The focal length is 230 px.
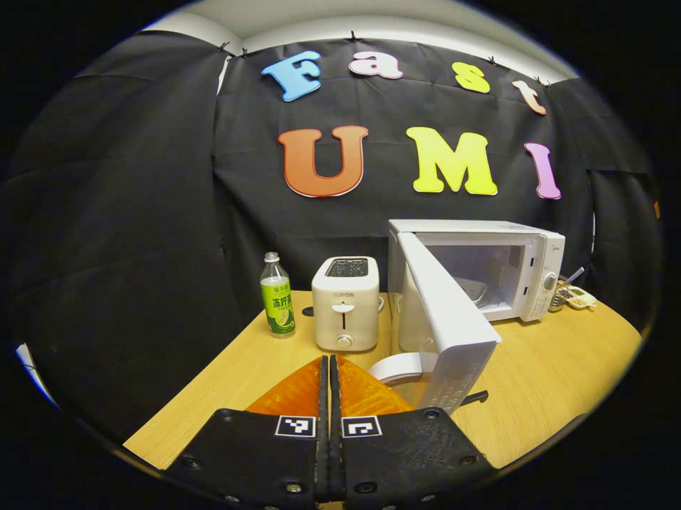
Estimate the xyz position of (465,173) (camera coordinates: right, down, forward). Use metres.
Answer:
(0.455, -0.334, 0.683)

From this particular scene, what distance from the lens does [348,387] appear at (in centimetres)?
9.7

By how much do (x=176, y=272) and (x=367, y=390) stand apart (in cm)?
67.6

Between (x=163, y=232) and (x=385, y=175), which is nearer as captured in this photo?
(x=163, y=232)

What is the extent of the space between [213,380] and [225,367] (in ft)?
0.14

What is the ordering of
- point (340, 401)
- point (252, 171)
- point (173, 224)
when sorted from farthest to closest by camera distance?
1. point (252, 171)
2. point (173, 224)
3. point (340, 401)

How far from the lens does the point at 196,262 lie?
0.61 meters

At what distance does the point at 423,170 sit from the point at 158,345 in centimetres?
107.5

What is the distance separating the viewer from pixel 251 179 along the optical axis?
0.68 metres

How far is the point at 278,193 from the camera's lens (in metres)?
0.69

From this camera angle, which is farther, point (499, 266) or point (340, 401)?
point (499, 266)

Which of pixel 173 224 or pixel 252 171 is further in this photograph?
pixel 252 171

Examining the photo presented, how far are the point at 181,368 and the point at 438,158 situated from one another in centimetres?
120.7

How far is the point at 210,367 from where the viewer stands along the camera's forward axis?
312 mm

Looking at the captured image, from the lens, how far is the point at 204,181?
61.2cm

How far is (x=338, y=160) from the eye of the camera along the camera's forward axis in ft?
2.24

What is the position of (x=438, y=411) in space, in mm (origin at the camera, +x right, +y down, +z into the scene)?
(39, 69, 62)

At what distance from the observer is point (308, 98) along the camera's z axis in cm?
63.7

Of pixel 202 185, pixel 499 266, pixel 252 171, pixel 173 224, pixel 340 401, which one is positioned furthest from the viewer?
pixel 252 171

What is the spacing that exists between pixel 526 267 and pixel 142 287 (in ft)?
3.14

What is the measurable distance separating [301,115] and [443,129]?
1.703 feet

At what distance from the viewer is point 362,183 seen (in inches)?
27.51

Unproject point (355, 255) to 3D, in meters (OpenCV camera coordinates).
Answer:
(0.047, 0.001, 0.724)
